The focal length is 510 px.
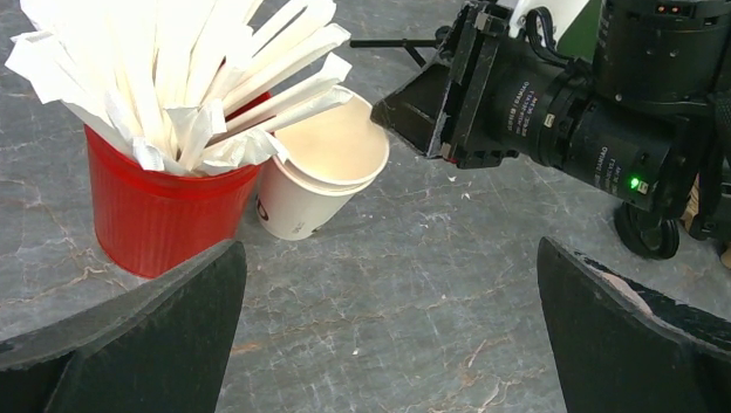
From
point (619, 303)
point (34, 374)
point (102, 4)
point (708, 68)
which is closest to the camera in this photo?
point (34, 374)

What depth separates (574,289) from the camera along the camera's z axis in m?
0.116

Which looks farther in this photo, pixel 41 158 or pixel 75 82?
pixel 41 158

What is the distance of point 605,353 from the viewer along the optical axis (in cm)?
10.0

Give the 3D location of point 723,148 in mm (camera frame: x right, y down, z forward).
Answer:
(163, -27, 218)

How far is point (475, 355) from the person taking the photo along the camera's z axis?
46.6cm

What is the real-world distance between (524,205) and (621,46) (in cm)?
38.6

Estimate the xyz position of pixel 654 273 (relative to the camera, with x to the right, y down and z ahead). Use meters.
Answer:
(0.362, 0.084, 0.614)

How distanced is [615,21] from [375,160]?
7.94 inches

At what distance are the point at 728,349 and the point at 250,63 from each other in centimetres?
26.1

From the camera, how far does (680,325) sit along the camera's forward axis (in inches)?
3.19

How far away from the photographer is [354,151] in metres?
0.387

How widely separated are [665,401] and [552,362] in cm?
45.7

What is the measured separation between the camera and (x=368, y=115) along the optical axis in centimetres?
38.5

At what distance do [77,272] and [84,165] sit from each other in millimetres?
91

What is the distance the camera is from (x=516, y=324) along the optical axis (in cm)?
50.0

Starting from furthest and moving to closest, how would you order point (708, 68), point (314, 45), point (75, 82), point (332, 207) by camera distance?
point (332, 207) > point (314, 45) > point (75, 82) > point (708, 68)

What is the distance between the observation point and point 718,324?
0.270 feet

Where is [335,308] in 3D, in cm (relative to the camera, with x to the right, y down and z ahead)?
(-2.5, 8.7, 43.8)

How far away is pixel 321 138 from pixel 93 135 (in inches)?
6.15

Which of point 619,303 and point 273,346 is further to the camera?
point 273,346

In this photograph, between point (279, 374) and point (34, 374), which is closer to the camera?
point (34, 374)

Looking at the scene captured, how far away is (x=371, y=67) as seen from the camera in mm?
598
